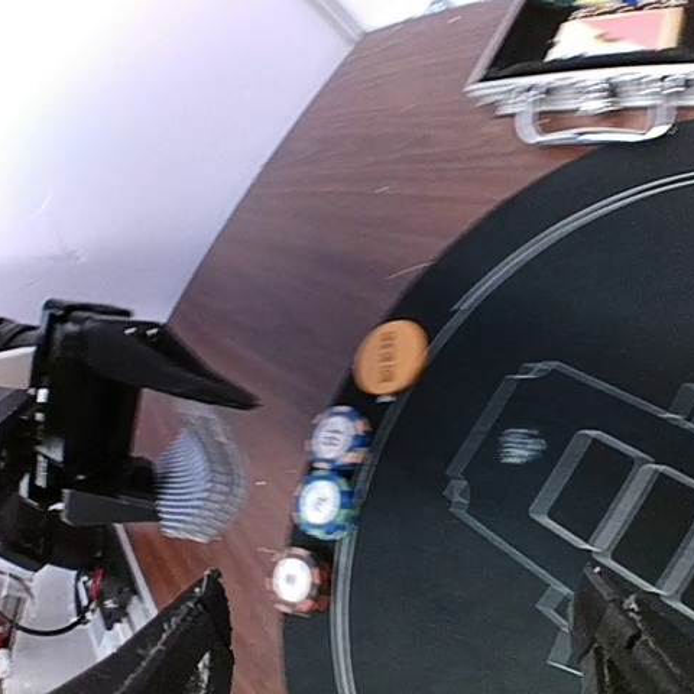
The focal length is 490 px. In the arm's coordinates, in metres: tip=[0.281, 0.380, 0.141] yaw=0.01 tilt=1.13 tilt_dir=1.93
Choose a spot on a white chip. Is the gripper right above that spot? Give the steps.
White chip: at (291, 571)
Where the gripper would land: (576, 608)
Offset right in the image: about -0.156 m
Offset up in the image: about 0.031 m
Image right, in the arm's axes = (cos(yaw), sin(yaw)) = (cos(0.01), sin(0.01)) = (1.000, 0.010)
Image up, in the arm's axes = (-sin(yaw), cos(yaw)) = (-0.010, 1.000)
Move = offset right * image right + offset up * image up = -0.156 * (1.000, 0.010) + 0.031 * (-0.010, 1.000) = (-0.156, 0.029) m
New position = tip + move = (0.281, 0.380) + (-0.156, 0.029) = (0.125, 0.409) m
Length of the move = sqrt((-0.156)^2 + 0.029^2) = 0.159 m
Lined up (within 0.02 m)? 0.159 >= 0.02, so no
